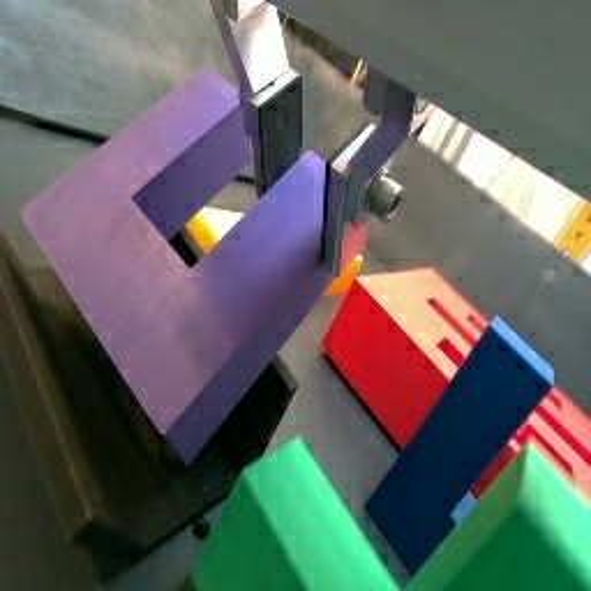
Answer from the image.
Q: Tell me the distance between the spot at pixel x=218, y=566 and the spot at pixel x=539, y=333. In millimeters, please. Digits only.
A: 482
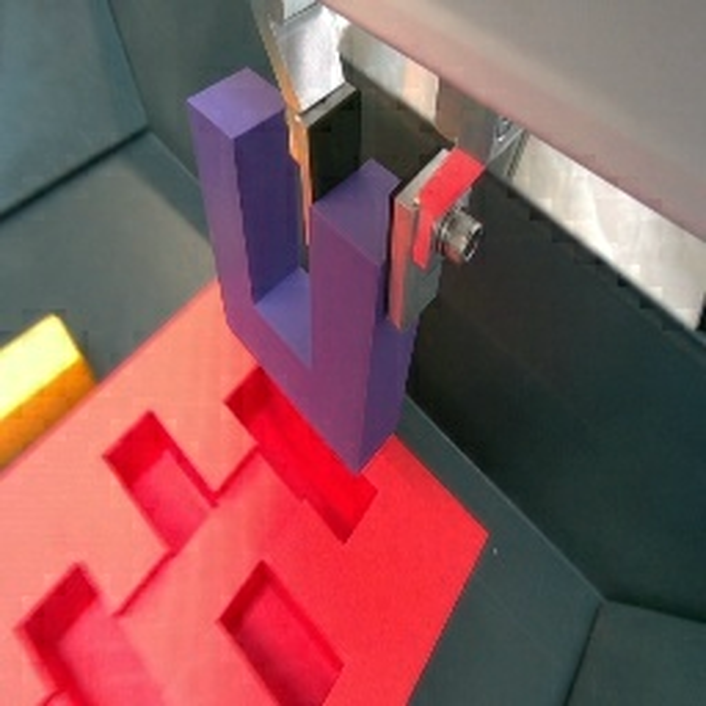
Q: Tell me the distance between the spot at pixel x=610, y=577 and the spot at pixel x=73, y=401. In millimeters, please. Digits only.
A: 401
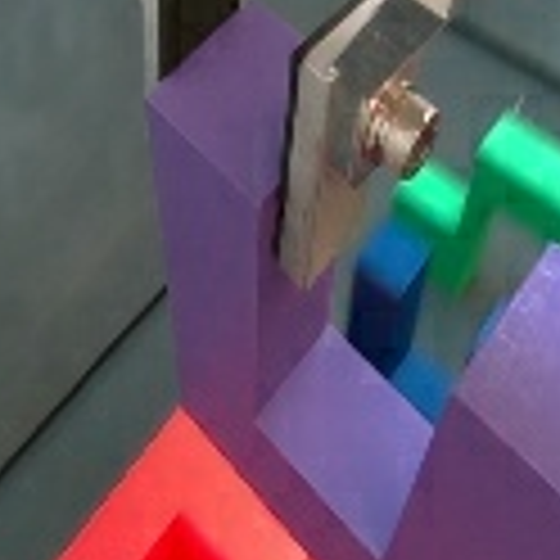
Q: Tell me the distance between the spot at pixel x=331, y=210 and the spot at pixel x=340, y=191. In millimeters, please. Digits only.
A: 3
